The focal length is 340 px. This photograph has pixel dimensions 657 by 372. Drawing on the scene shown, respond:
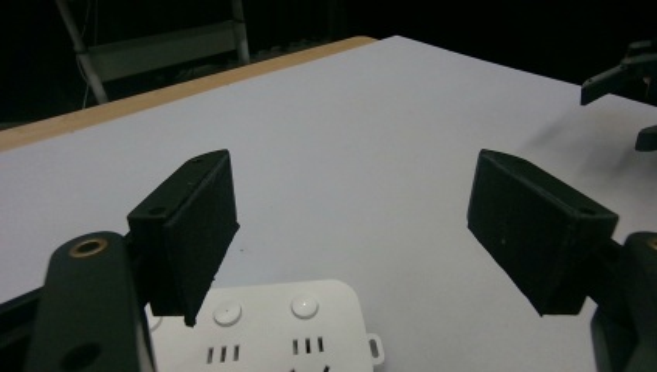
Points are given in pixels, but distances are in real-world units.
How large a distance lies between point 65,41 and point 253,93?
4.904ft

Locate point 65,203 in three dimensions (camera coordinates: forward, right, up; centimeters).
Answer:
(30.0, -23.6, -1.6)

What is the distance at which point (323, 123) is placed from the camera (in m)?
0.422

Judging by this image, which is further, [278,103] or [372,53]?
[372,53]

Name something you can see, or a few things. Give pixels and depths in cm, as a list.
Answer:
- strip (267, 332): 17.6 cm

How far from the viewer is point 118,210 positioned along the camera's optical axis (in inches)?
11.55

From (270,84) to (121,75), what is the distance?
61.44 inches

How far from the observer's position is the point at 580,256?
72 millimetres

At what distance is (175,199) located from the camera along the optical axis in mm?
77

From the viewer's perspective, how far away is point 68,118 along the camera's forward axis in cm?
44.6

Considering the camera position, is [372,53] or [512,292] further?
[372,53]

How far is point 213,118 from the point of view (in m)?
0.428

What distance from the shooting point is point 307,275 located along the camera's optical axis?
0.796 feet

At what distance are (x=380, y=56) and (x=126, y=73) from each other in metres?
1.585

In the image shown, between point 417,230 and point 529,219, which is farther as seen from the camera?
point 417,230

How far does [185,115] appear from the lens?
1.426ft

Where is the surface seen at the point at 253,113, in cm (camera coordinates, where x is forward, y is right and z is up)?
(44.0, -9.9, 9.5)

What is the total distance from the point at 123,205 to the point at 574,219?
327mm
